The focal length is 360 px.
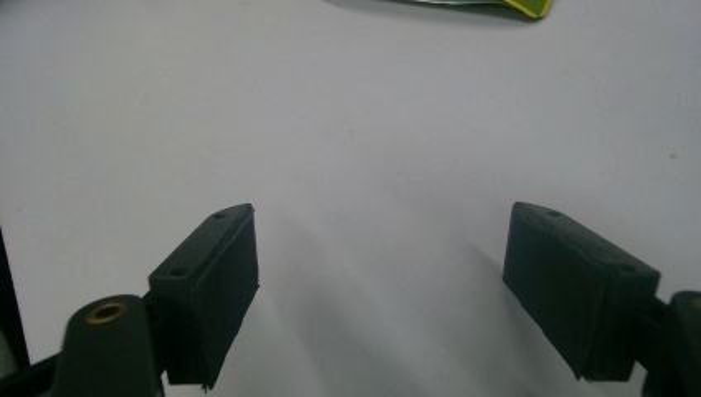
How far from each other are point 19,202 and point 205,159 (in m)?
0.093

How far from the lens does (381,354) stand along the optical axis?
104 mm

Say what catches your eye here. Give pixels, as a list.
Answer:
- green pouch (533, 5)

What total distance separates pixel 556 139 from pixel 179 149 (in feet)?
0.514

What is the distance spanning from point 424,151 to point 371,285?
0.183 feet

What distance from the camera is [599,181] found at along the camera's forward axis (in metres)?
0.118

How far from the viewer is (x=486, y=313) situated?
0.341ft

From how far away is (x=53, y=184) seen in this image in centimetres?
16.8

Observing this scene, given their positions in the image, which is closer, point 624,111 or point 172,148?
point 624,111

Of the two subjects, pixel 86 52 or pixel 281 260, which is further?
pixel 86 52

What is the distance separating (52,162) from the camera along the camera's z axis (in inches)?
6.97

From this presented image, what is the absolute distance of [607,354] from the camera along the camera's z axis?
63 millimetres

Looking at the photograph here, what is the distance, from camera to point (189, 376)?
2.61 inches

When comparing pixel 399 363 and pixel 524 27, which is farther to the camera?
pixel 524 27

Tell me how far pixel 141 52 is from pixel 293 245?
17.2cm

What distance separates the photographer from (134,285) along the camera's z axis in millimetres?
131

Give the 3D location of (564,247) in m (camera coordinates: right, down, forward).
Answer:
(0.042, 0.010, 0.070)

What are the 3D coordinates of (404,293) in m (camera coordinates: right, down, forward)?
(0.017, 0.030, 0.111)
